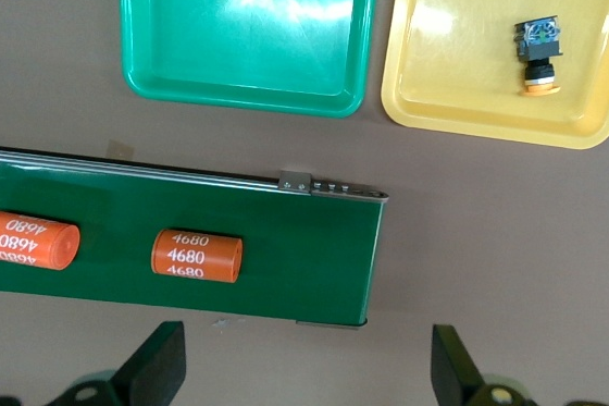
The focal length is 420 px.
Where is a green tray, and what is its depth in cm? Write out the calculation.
Pixel: (283, 44)
Edge pixels: (122, 17), (372, 17)
Size in pixels = 372 − 122 = 250 px
Actual size ≈ 25.2 cm
Distance = focal length × actual size ÷ size in pixels = 420 × 25.2 ÷ 250 = 42.3 cm
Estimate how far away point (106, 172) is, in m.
0.420
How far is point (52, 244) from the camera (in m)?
0.408
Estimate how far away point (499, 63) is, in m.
0.463
